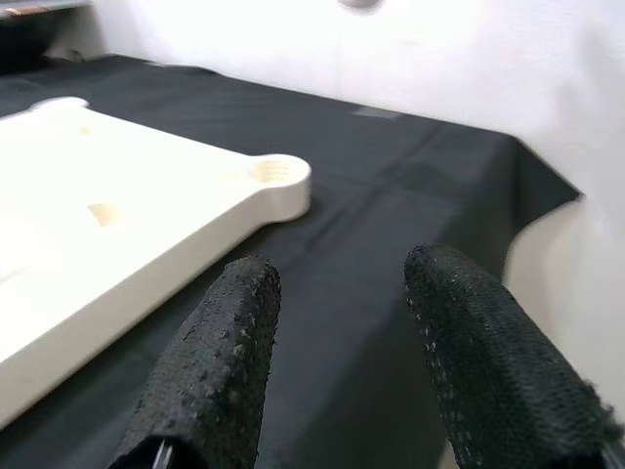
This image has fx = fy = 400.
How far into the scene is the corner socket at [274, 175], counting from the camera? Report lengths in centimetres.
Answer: 33.8 cm
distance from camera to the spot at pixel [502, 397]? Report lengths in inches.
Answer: 2.3 in
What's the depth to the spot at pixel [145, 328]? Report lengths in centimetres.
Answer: 23.2 cm
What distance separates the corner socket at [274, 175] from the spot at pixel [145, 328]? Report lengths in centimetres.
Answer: 16.3 cm
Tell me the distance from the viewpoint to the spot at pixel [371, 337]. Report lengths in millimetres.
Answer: 232 mm
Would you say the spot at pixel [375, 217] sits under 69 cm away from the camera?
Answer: yes
